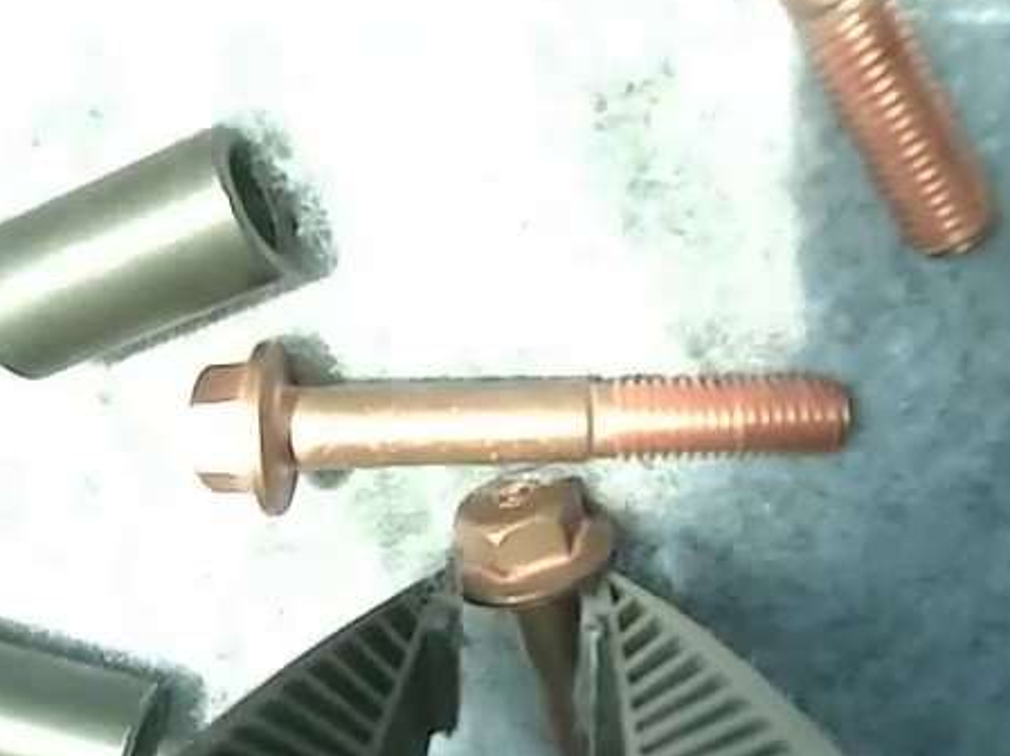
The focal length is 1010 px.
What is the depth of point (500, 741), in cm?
14.3
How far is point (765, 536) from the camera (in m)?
0.128
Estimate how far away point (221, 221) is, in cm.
10.3
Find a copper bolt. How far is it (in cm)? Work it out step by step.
Position in the image: (262, 428)
Opposite edges: (192, 428), (849, 428)
Span in pixels = 849 - 192 = 657 px
Real span ≈ 7.4 cm
Depth = focal length * real span / span in pixels = 1010 * 7.4 / 657 = 11.4 cm
